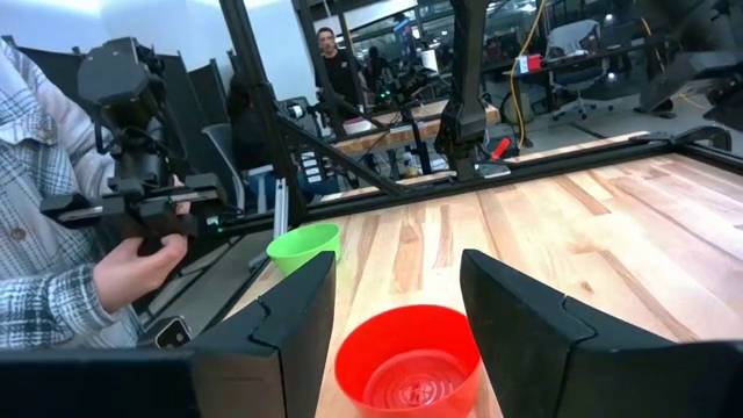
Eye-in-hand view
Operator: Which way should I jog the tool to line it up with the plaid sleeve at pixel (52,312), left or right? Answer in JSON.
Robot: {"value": "left"}
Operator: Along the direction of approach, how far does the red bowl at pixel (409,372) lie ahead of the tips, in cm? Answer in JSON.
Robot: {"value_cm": 17.1}
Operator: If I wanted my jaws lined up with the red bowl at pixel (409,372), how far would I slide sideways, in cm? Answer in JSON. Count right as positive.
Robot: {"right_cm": 2.3}
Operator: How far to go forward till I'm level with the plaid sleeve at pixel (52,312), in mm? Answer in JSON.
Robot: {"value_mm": 188}
